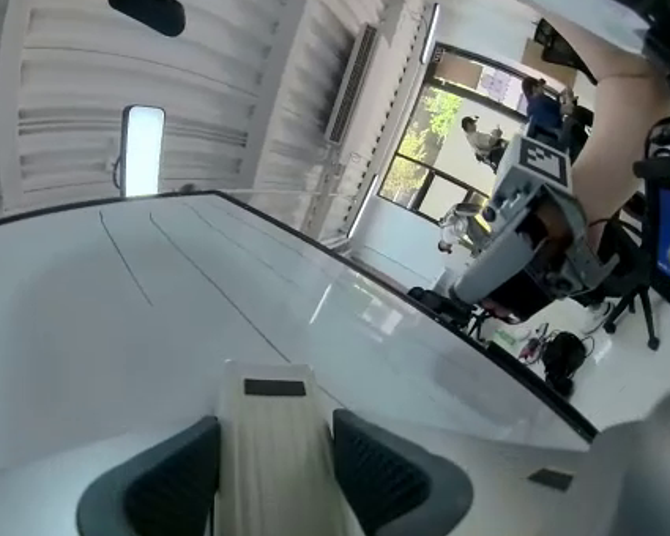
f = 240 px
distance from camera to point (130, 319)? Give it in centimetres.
15.1 cm, roughly.
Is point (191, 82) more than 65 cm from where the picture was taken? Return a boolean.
true
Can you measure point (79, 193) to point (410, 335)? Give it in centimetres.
I get 179.1 cm.
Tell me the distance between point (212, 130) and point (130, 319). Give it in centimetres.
That's roughly 201.1 cm.
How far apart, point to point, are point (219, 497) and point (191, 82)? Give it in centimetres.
Straight line: 203.6 cm.
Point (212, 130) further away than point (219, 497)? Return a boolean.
true
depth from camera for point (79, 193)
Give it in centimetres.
It's roughly 89.6 cm from the lens.
